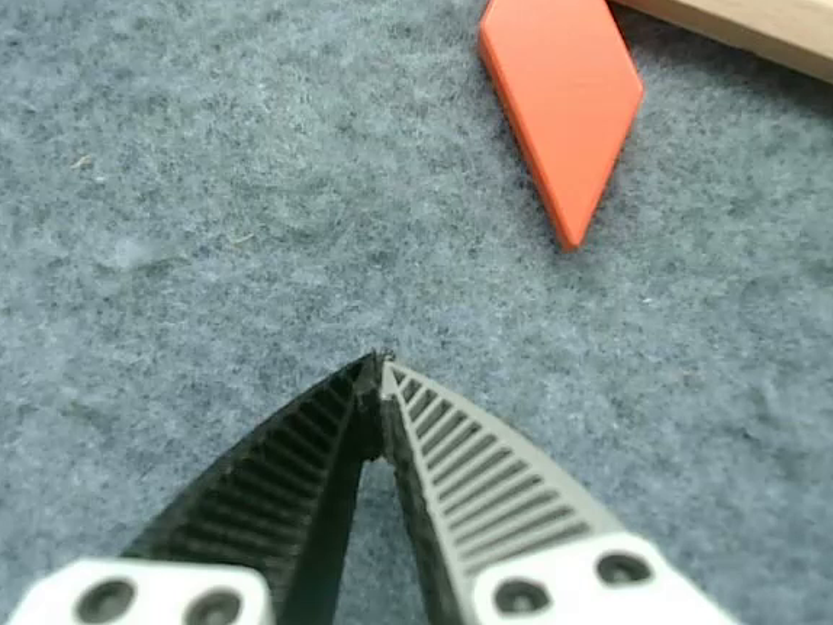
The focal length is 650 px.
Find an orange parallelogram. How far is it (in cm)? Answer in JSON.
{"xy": [562, 74], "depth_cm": 12.8}
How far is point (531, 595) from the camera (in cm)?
7.2
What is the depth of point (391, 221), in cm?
13.6
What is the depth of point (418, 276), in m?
0.134
